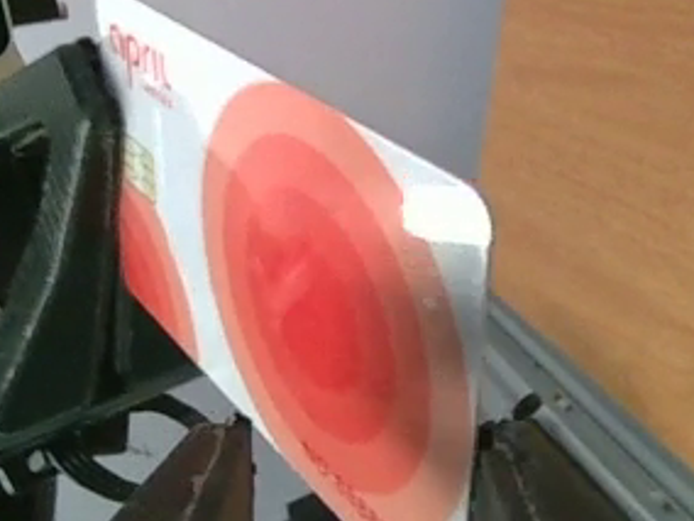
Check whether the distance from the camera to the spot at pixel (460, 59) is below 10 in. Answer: no
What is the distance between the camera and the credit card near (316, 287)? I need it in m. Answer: It's 0.109 m away.
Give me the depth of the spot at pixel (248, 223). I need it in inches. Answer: 4.7 in or so.
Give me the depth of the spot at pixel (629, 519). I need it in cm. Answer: It's roughly 46.6 cm from the lens.
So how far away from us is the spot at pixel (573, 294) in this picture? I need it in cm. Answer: I'd estimate 53.3 cm.
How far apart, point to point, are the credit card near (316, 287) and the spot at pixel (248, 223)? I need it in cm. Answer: Looks like 1.5 cm.
